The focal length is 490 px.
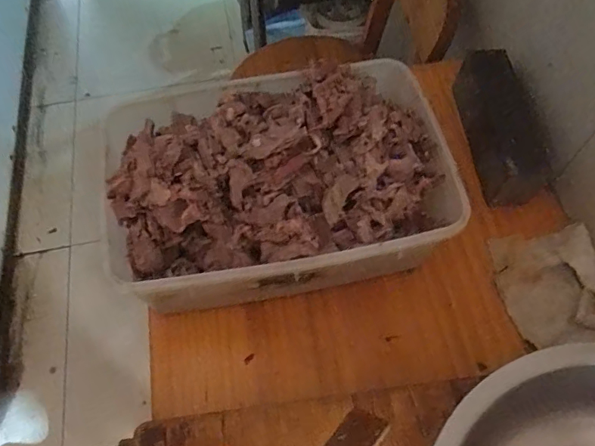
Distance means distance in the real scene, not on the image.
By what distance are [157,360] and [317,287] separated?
0.227 metres

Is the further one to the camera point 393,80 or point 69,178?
point 69,178

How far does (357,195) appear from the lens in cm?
56.8

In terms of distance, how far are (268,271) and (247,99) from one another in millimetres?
220

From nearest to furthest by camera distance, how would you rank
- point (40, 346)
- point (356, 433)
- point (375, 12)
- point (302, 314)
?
point (356, 433) → point (302, 314) → point (375, 12) → point (40, 346)

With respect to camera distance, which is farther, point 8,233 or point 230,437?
point 8,233

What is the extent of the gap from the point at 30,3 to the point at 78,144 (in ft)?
2.508

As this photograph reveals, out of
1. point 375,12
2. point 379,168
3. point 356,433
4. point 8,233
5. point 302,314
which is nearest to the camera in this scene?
point 356,433

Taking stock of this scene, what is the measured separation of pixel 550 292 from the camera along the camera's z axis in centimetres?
65.0

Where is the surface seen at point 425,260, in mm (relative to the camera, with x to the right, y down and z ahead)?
(173, 51, 678)

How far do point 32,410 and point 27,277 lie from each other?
0.410 metres

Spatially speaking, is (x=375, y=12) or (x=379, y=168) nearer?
(x=379, y=168)

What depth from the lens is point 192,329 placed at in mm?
637

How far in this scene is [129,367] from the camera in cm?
137.3

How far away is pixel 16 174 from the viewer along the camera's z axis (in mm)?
1647

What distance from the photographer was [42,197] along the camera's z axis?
62.60 inches

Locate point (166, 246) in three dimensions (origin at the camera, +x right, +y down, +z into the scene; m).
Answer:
(-0.159, 0.028, 0.589)

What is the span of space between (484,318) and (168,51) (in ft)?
5.712

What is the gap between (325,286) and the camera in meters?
0.657

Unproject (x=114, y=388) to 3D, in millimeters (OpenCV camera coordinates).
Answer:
(-508, 459, 1339)

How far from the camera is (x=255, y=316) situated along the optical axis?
2.128ft

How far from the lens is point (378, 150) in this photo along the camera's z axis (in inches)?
23.10

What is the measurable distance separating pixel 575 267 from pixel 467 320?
157mm
